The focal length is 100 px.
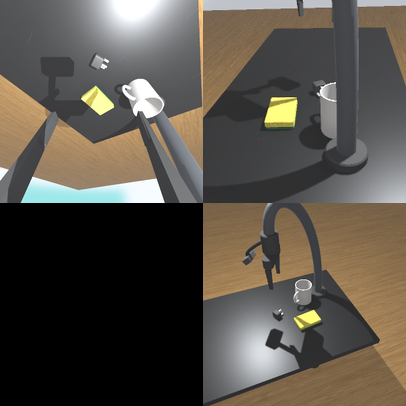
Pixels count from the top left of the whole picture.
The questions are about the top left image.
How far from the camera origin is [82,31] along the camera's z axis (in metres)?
0.254

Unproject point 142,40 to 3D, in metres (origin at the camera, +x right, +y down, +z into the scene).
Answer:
(0.110, -0.164, 0.265)

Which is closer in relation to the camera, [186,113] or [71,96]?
[71,96]

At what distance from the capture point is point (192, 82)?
0.340 m

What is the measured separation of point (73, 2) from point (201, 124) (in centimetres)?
234.8

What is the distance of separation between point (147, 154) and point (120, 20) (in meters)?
2.773

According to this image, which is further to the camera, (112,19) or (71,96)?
(71,96)

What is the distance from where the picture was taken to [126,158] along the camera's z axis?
251.3 centimetres

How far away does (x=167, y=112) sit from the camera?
42.8 cm

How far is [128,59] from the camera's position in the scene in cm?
29.4

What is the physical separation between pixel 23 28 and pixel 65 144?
2.251m

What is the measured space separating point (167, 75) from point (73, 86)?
0.325m

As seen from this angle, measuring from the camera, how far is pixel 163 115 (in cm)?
31.3

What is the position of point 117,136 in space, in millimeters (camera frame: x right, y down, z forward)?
(304, 692, 1907)

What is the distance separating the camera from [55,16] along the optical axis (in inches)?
9.28

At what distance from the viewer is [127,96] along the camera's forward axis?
0.274m

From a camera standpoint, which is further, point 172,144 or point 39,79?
point 39,79
